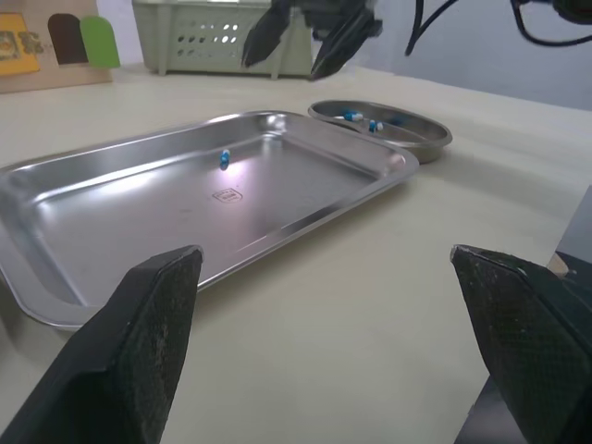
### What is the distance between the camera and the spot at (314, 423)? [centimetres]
15.0 centimetres

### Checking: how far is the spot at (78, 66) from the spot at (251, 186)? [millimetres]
435 millimetres

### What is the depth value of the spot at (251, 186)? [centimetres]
31.8 centimetres

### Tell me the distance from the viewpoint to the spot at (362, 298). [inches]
8.4 inches

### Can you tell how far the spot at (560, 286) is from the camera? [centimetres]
7.0 centimetres

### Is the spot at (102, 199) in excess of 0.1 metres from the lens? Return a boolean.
true

